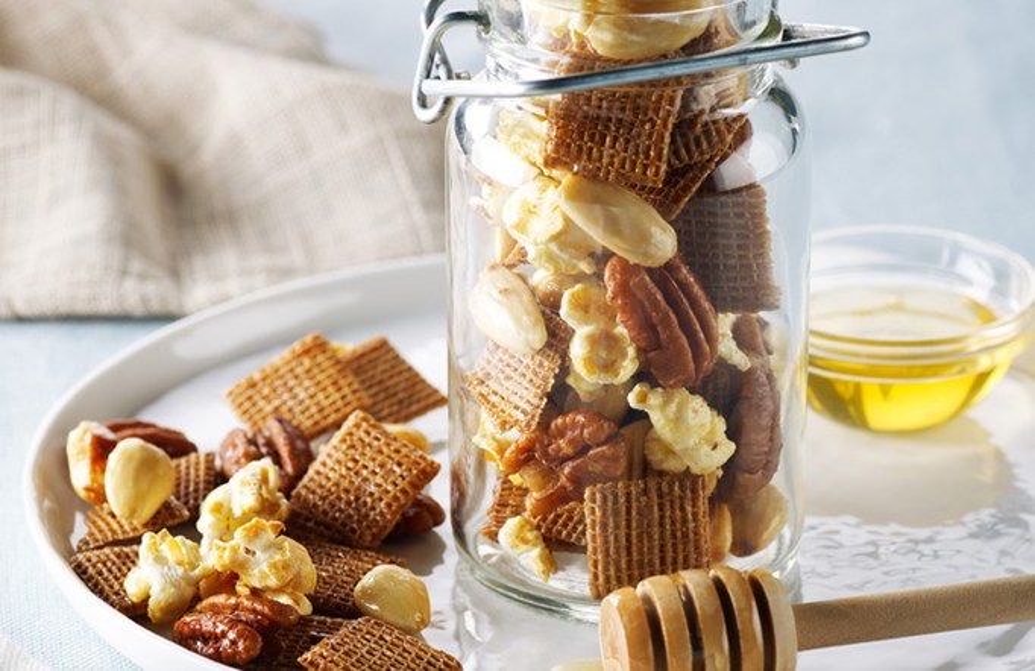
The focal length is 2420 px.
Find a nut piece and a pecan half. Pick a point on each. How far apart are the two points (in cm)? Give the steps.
Nut piece: at (666, 319), depth ≈ 43.6 cm
Pecan half: at (753, 436), depth ≈ 45.6 cm
Gap in the image plane ≈ 2.8 cm
Depth gap = 45.6 - 43.6 = 2.0 cm
Total distance = √(gap in the image plane² + depth gap²) = √(2.8² + 2.0²) = 3.4 cm
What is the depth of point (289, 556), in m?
0.462
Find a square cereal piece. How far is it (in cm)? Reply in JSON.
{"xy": [363, 481], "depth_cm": 49.7}
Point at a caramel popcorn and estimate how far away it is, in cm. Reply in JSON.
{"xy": [682, 430], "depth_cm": 44.2}
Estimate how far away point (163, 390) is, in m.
0.578
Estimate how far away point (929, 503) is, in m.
0.513
